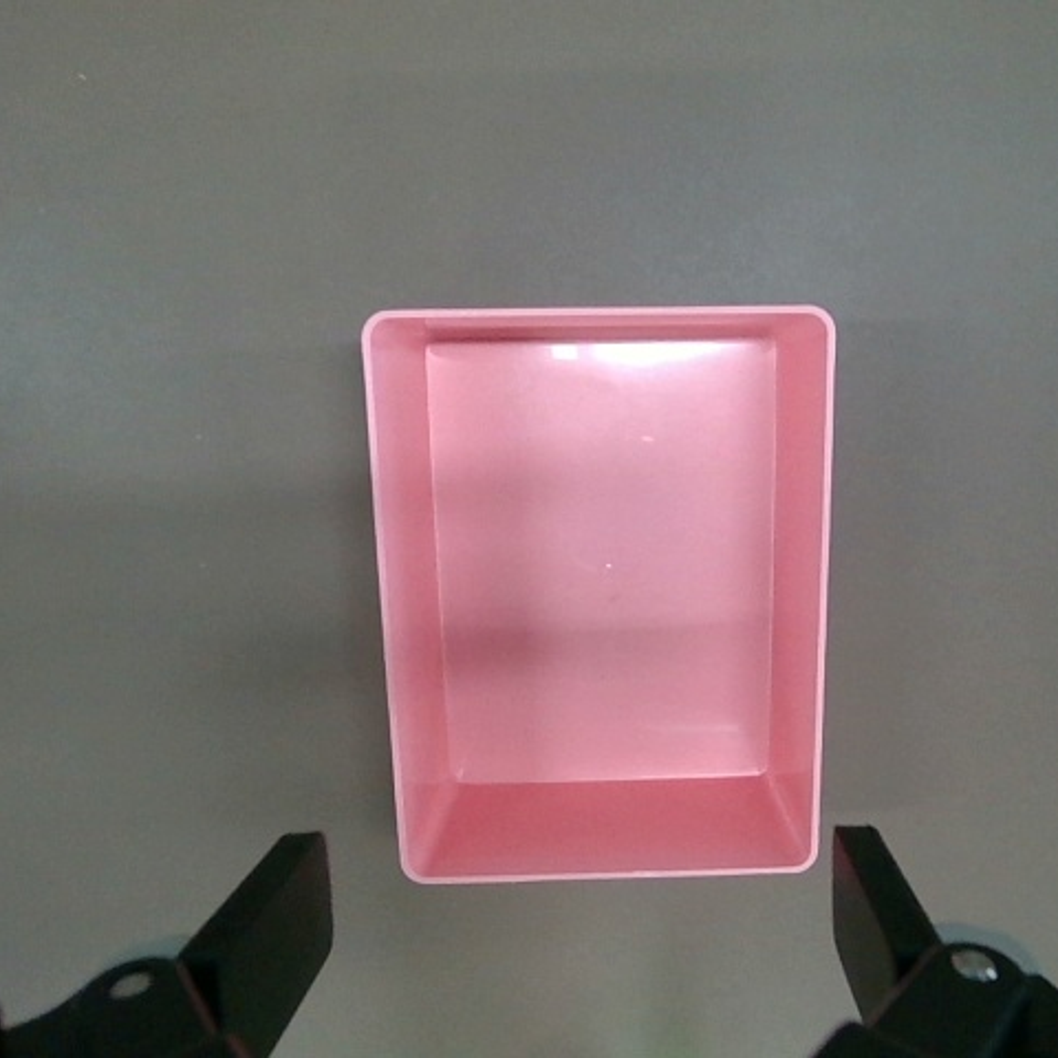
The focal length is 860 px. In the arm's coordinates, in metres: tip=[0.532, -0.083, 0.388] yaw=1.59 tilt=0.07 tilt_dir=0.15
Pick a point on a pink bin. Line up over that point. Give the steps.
Pink bin: pixel (600, 479)
Where the gripper would land: (608, 511)
Offset right in the picture ≈ -0.005 m
Offset up in the picture ≈ 0.020 m
Picture right, in the arm's axes = (cos(yaw), sin(yaw)) = (cos(1.59), sin(1.59)) = (-0.019, 1.000)
Picture up, in the arm's axes = (-sin(yaw), cos(yaw)) = (-1.000, -0.019)
Move = offset right × picture right + offset up × picture up = -0.005 × (-0.019, 1.000) + 0.020 × (-1.000, -0.019) = (-0.020, -0.005) m
Goal = tip + move = (0.532, -0.083) + (-0.020, -0.005) = (0.512, -0.088) m
Length of the move = √((-0.020)² + (-0.005)²) = 0.021 m
Lined up to begin with (within 0.02 m)? 0.021 ≥ 0.02, so no
